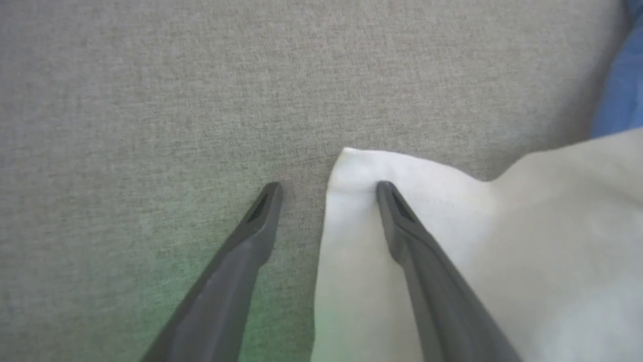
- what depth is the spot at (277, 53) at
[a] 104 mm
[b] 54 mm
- a
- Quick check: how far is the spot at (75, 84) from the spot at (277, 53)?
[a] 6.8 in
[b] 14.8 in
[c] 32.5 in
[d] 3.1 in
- d
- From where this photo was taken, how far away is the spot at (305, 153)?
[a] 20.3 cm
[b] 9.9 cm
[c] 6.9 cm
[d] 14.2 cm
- b
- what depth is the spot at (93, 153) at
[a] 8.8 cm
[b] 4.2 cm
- a
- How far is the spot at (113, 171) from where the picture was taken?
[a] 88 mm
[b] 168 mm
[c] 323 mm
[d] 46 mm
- a
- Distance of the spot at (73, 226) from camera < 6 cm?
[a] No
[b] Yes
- a
